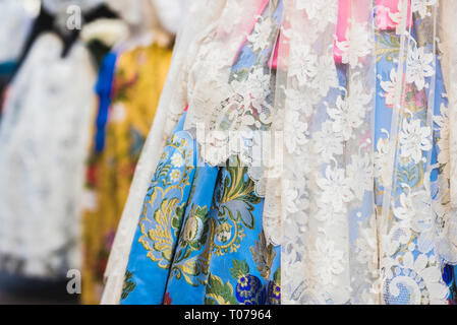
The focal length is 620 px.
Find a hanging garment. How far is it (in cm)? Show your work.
Position in the image: (117, 152)
Edges: (82, 301), (144, 47)
Apparent size = sqrt((144 - 82)**2 + (301 - 47)**2) = 261 px
Real size ~ 85.0 cm
Depth = focal length * real size / apparent size = 620 * 85.0 / 261 = 201.9 cm
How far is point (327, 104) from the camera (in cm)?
175.9
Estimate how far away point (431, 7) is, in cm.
178.5
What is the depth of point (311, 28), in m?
1.799
